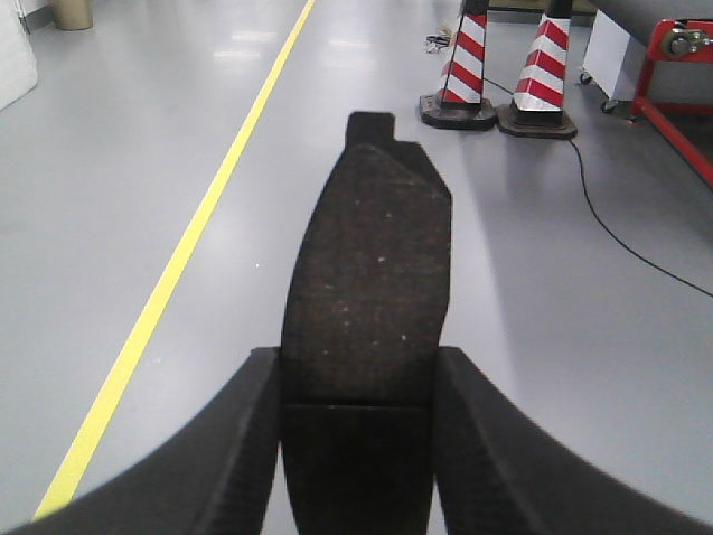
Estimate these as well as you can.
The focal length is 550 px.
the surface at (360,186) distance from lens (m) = 0.129
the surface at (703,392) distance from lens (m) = 1.424
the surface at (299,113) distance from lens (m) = 2.705
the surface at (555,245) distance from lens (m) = 1.908
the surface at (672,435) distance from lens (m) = 1.318
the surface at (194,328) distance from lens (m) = 1.511
